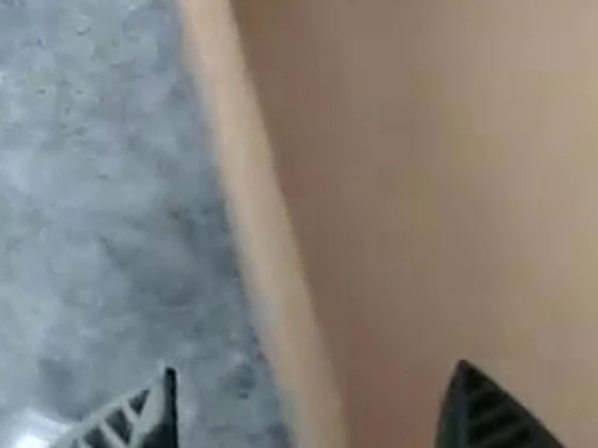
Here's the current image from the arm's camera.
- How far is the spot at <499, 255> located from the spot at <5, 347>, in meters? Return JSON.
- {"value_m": 0.119}
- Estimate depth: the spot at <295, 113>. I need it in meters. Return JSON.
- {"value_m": 0.221}
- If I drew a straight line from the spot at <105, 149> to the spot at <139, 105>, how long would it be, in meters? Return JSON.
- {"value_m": 0.014}
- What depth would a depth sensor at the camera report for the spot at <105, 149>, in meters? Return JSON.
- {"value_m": 0.218}
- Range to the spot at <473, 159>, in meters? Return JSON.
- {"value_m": 0.220}
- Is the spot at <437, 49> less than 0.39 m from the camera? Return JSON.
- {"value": true}
